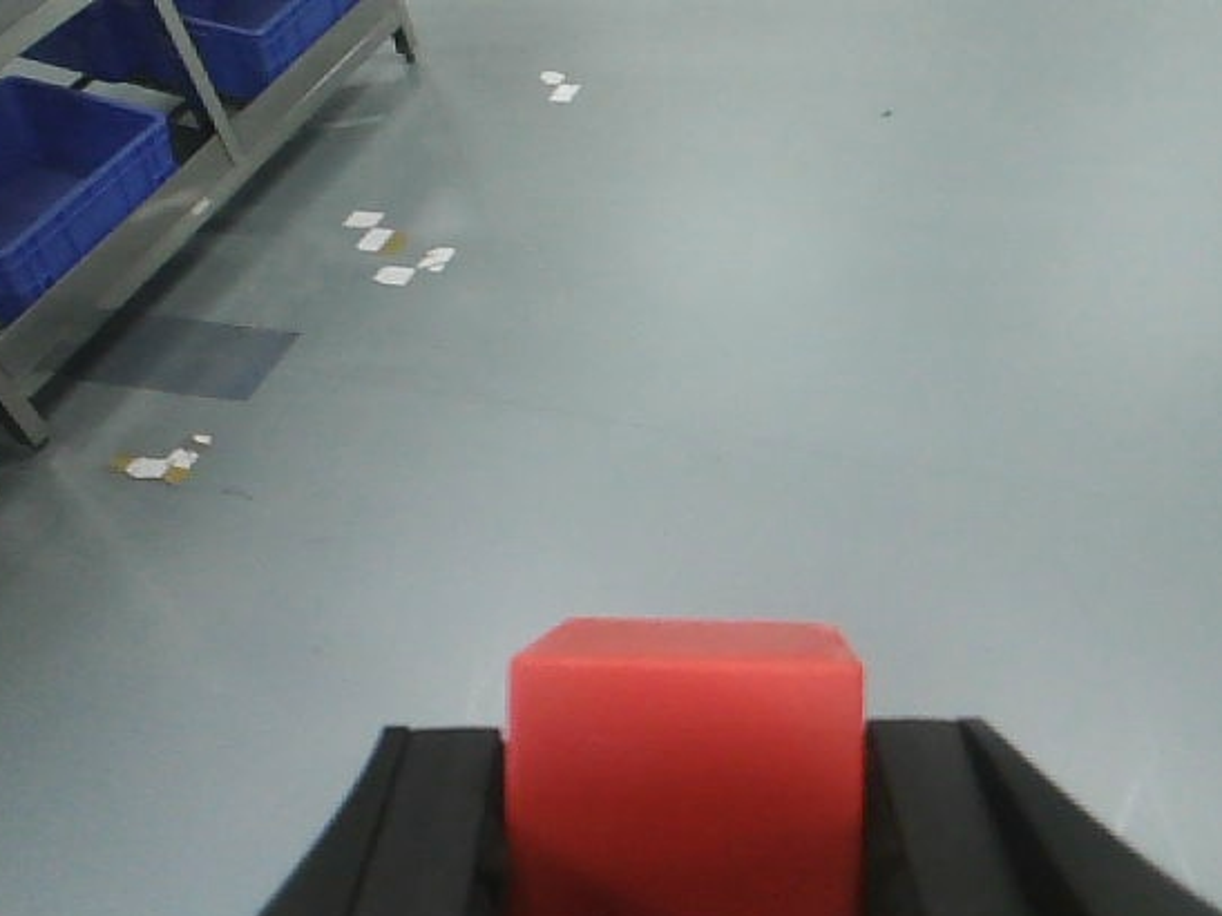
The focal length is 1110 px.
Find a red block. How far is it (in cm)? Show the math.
Position in the image: (689, 754)
Opposite edges: (507, 813), (860, 822)
Apparent size = √((860 - 507)² + (822 - 813)²) = 353 px
True size ≈ 3.3 cm
Depth = focal length · true size / apparent size = 1110 · 3.3 / 353 = 10.4 cm
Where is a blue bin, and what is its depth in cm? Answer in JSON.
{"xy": [63, 161], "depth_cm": 211.2}
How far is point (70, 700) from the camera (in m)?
1.470
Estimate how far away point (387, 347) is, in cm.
179.1
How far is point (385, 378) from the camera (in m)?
1.735
